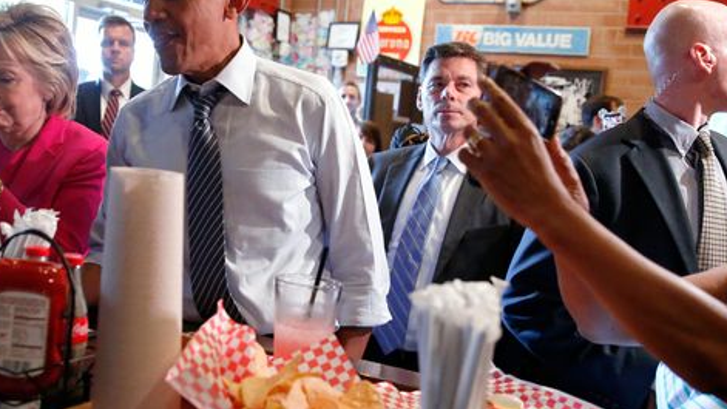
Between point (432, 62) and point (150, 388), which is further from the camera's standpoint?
point (432, 62)

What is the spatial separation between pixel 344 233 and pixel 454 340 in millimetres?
1134

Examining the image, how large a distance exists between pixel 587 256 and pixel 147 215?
1.96ft

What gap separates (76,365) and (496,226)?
1.69 m

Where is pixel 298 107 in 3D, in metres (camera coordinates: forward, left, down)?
(1.92, 0.16, -0.24)

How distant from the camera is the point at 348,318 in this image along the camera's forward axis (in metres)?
1.93

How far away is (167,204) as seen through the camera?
1059 millimetres

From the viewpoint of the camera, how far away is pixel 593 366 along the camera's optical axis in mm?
2246

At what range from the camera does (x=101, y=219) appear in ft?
6.34

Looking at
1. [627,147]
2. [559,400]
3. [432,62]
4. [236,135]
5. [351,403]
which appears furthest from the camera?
[432,62]

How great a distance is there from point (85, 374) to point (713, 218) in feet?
6.38

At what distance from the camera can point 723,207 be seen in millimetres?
2477

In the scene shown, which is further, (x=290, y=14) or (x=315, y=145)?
(x=290, y=14)

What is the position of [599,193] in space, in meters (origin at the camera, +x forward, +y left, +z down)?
(2.35, -0.69, -0.03)

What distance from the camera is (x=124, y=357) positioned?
3.49ft

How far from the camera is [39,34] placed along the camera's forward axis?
2168mm

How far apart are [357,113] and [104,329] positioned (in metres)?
5.55

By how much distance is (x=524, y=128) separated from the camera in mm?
1065

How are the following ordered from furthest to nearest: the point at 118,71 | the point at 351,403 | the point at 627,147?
1. the point at 118,71
2. the point at 627,147
3. the point at 351,403

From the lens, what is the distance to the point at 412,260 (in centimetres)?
269

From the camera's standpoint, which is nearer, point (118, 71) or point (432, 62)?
point (432, 62)

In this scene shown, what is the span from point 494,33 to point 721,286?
223 inches

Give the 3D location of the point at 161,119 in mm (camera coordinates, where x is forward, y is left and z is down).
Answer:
(1987, 531, -223)
